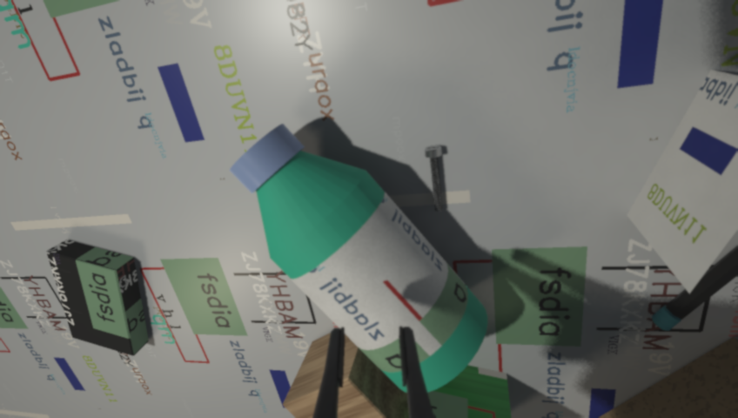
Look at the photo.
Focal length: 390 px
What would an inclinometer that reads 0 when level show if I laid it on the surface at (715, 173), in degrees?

approximately 90°

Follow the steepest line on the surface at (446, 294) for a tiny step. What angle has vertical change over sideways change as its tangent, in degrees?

approximately 67°

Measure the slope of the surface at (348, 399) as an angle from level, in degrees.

approximately 0°

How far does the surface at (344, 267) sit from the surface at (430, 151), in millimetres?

approximately 64 mm

